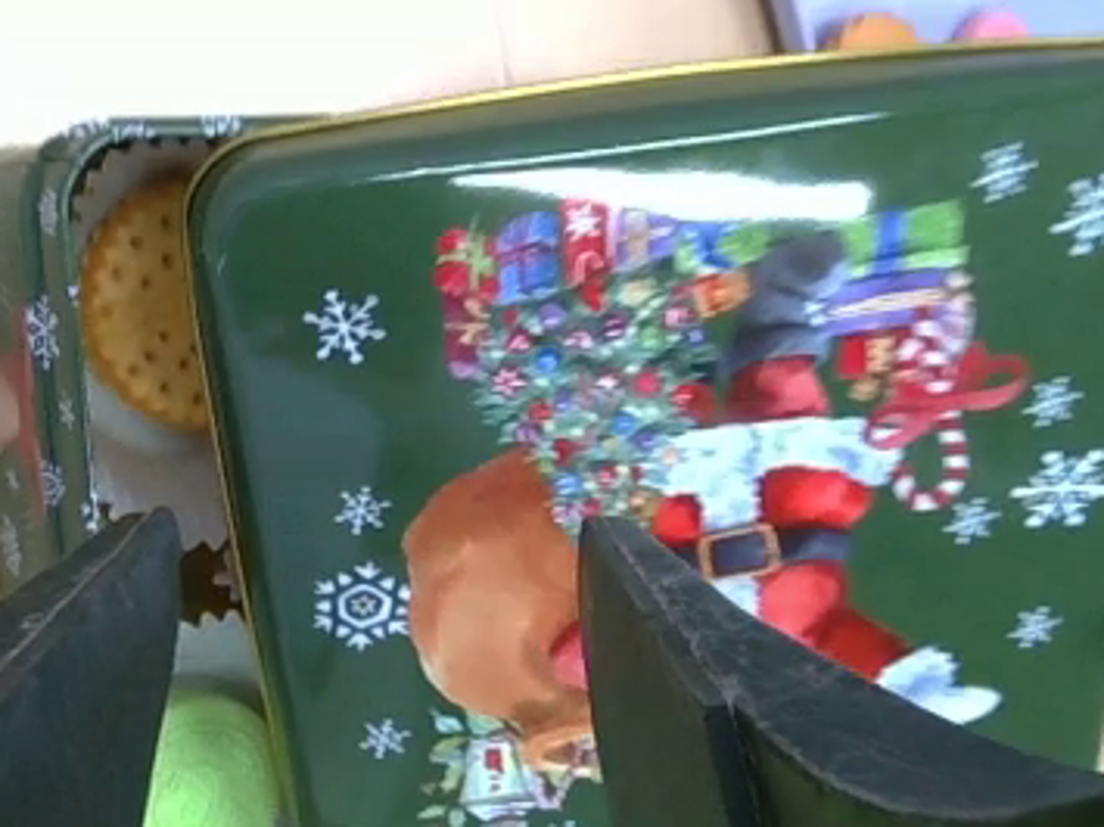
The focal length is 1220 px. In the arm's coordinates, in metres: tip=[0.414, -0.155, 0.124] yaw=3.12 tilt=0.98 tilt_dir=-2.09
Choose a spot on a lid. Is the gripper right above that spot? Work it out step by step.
Lid: at (760, 309)
Spot straight below the gripper: (105, 463)
Error right in the image ≈ 0.079 m
Error up in the image ≈ 0.027 m
Image right, in the arm's axes = (cos(yaw), sin(yaw)) = (cos(3.12), sin(3.12)) = (-1.000, 0.022)
Image up, in the arm's axes = (-sin(yaw), cos(yaw)) = (-0.022, -1.000)
Move = error right × image right + error up × image up = 0.079 × (-1.000, 0.022) + 0.027 × (-0.022, -1.000) = (-0.080, -0.025) m
New position = tip + move = (0.414, -0.155) + (-0.080, -0.025) = (0.334, -0.180) m
Length of the move = √((-0.080)² + (-0.025)²) = 0.084 m
Lined up (within 0.02 m)? 0.084 ≥ 0.02, so no
